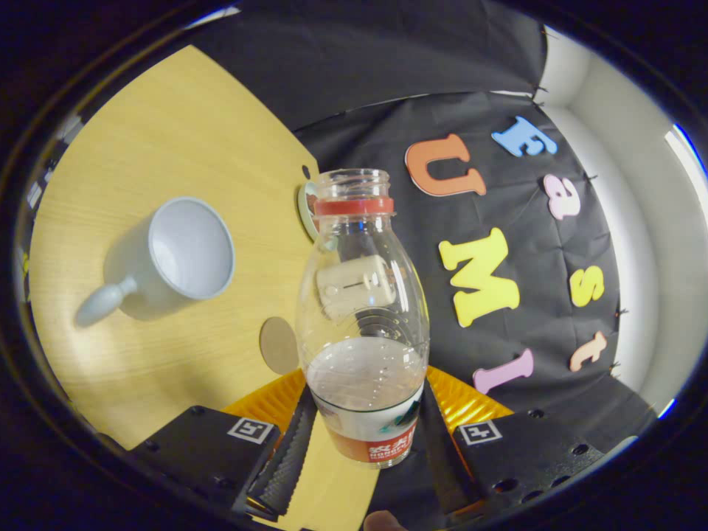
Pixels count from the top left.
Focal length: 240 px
1. What's the camera depth reading for point column 299, row 129?
931 millimetres.
2. Is the camera closer to point column 321, row 206 than to point column 497, row 153? True or false?
True.
3. checking depth order, point column 469, row 360 or point column 440, row 425 nearer the camera?
Point column 440, row 425.
4. Which one is deeper in the image, point column 544, row 228 or point column 367, row 316?
Point column 544, row 228.
5. how far away is point column 440, row 425 from point column 497, row 153
1166 millimetres.
